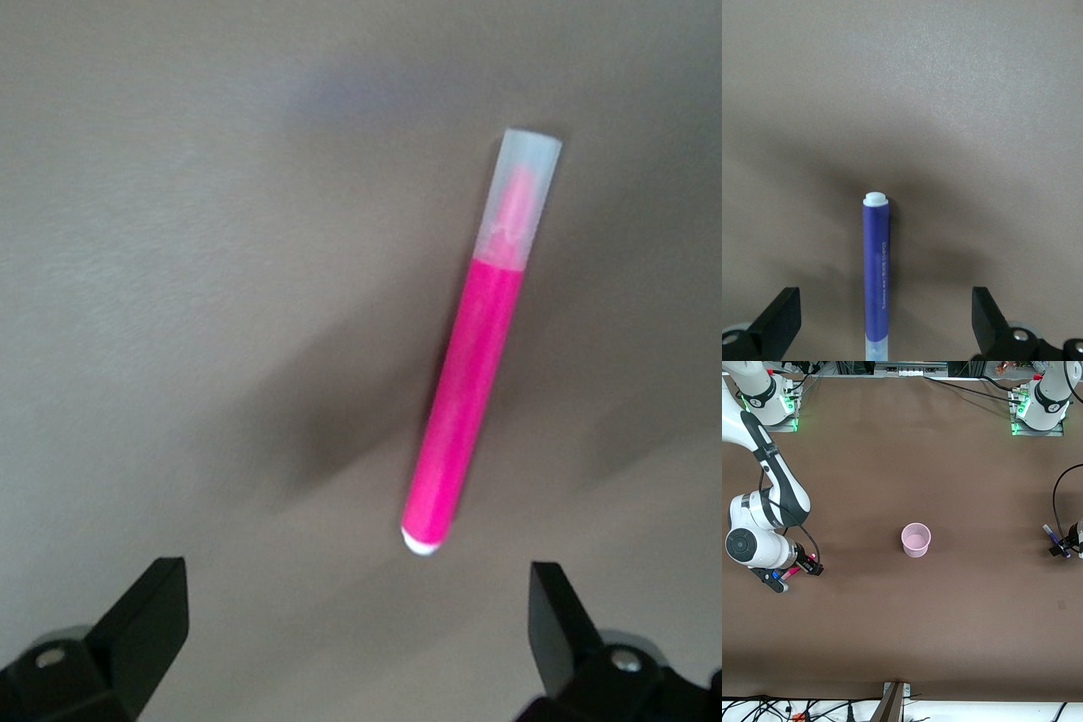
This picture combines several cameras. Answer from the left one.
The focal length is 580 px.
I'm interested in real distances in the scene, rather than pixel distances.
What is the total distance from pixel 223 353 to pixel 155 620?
7.9 cm

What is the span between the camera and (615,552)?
0.201 metres

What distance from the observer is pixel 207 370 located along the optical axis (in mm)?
186

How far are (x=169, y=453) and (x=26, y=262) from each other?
0.072 m

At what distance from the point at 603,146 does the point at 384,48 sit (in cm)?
6.6

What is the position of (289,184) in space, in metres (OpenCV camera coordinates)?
(-0.020, -0.050, 0.166)

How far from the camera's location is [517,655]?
218mm

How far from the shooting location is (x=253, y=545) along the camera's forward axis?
0.207 m

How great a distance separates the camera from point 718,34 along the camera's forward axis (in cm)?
14.7

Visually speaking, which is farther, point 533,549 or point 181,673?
point 181,673

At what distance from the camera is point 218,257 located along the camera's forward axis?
174 millimetres

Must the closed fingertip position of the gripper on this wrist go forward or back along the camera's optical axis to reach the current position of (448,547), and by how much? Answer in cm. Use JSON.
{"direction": "forward", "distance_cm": 4.0}

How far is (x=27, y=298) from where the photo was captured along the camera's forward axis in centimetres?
18.1

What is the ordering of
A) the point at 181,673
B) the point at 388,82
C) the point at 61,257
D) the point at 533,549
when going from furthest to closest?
1. the point at 181,673
2. the point at 533,549
3. the point at 61,257
4. the point at 388,82

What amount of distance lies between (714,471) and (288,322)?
15.1 centimetres

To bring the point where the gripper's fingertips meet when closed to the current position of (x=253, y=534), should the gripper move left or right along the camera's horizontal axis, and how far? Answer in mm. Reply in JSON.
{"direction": "left", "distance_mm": 38}

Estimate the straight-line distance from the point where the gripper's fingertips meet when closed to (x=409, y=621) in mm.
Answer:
65

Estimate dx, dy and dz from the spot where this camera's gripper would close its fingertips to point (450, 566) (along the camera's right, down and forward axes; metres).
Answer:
(0.031, 0.013, 0.042)

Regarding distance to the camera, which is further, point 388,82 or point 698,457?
point 698,457

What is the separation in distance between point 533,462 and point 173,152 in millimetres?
145

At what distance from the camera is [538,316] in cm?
17.5

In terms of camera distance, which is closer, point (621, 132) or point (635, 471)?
point (621, 132)

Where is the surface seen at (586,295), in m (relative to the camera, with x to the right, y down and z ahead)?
(0.068, -0.020, 0.172)

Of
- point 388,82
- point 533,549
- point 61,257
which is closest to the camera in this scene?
point 388,82

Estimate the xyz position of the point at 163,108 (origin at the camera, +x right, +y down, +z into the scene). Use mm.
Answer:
(-54, -69, 162)

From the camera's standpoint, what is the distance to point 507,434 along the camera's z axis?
18.9cm

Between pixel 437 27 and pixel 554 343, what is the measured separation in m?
0.095
